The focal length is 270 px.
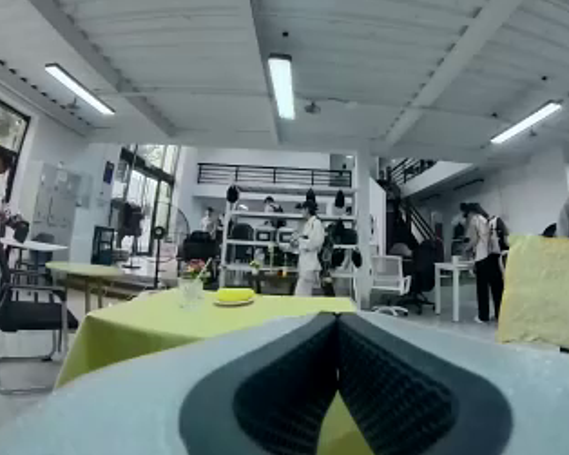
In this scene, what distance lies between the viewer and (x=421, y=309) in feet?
12.665

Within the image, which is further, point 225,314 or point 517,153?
point 517,153

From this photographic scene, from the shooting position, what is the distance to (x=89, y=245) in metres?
4.953

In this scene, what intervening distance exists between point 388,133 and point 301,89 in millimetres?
1848

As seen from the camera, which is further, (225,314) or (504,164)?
(504,164)

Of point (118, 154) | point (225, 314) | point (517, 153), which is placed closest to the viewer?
point (225, 314)

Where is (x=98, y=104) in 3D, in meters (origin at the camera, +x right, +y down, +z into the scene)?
(-2.455, -1.466, 3.044)

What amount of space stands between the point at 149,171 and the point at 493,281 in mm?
6015

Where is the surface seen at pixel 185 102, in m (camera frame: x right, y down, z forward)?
(-1.518, -1.793, 3.743)

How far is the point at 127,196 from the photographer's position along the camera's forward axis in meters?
5.171

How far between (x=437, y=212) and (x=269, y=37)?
4.726 metres

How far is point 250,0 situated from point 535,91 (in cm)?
350.7

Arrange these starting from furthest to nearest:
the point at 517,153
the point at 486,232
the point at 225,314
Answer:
the point at 517,153, the point at 486,232, the point at 225,314

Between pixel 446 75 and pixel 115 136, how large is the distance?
5.281 metres

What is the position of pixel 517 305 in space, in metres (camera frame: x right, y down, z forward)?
(0.240, 0.094, 0.227)

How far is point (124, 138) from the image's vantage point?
4.489 m

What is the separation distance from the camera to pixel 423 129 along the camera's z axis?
12.626 ft

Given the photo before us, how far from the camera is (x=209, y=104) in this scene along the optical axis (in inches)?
147.54

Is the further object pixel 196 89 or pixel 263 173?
pixel 263 173

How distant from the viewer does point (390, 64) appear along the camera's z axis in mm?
2430

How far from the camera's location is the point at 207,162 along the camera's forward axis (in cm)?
541.0

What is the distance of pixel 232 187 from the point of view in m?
4.014

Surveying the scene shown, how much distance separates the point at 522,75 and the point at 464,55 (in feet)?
3.414
